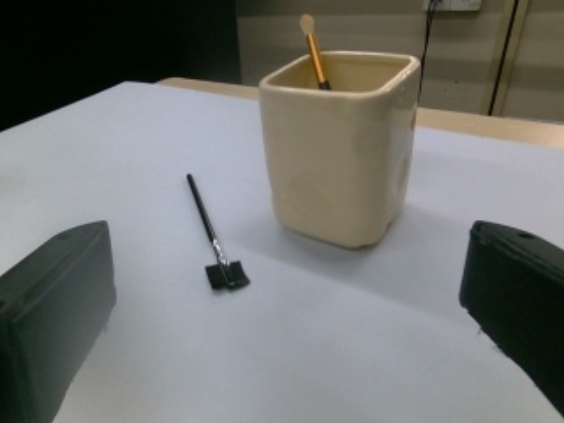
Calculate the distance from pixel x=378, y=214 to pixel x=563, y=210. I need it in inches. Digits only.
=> 5.5
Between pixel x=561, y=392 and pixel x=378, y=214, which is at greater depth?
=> pixel x=378, y=214
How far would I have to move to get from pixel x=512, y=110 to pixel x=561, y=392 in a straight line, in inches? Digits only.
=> 59.1
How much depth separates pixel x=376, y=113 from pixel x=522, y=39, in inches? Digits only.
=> 40.0
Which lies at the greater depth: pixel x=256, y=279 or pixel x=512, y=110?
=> pixel x=512, y=110
